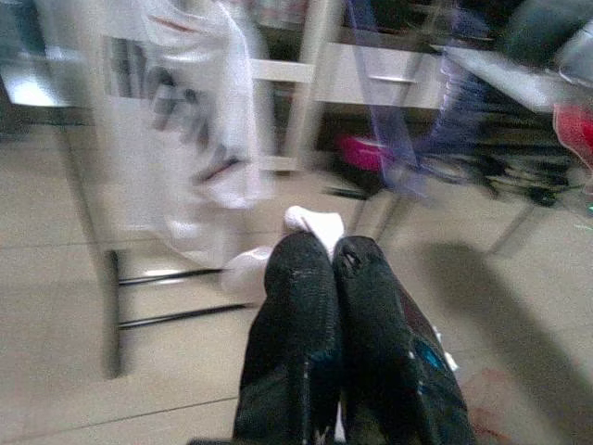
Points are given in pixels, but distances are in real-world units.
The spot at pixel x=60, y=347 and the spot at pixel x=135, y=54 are 69.2 centimeters apart.
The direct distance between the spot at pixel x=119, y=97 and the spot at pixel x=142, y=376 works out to 61.2 centimeters.
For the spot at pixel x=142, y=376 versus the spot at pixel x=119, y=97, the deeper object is the spot at pixel x=142, y=376.
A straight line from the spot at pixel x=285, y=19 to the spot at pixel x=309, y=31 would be 8.3 centimeters long.
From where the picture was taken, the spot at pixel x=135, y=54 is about 61.2 centimeters away.
